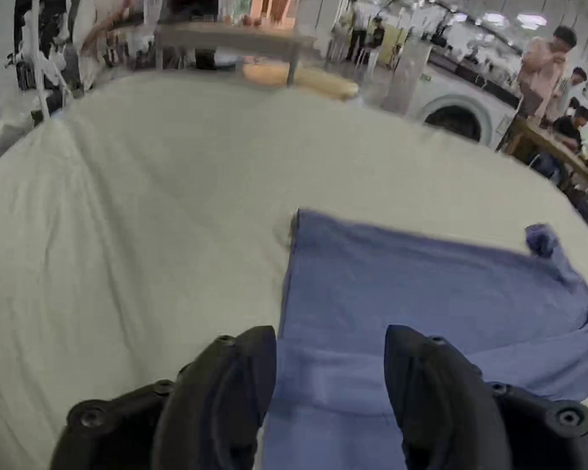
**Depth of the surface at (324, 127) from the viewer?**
20.3 inches

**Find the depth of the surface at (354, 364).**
7.7 inches

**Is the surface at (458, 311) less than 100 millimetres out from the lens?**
no

